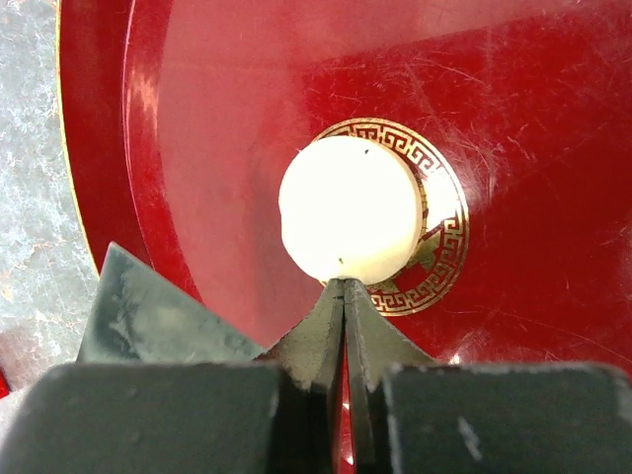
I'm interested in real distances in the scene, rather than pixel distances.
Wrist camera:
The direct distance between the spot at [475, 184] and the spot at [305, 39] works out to 8 cm.
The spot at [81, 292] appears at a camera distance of 31 cm.
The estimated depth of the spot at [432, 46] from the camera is 12 cm.
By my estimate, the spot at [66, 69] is 19 cm from the camera.
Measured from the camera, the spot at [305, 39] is 15 cm away.
